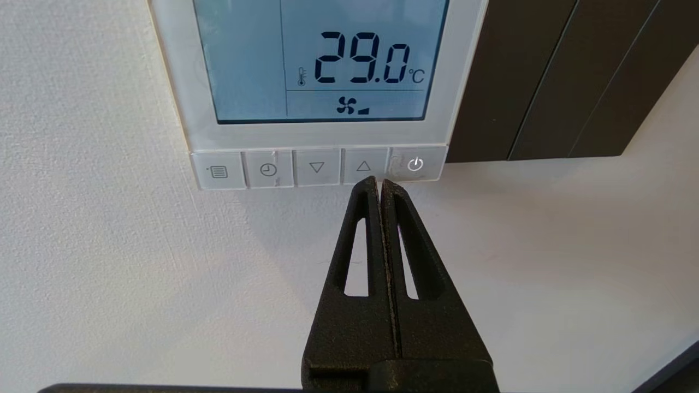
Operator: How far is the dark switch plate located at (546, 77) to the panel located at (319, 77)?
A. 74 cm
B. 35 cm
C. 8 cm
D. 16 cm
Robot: C
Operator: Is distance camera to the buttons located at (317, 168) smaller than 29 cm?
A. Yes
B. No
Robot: A
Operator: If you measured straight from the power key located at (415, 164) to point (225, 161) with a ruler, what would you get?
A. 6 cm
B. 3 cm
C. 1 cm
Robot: A
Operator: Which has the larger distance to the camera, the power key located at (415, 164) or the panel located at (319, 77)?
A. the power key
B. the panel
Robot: A
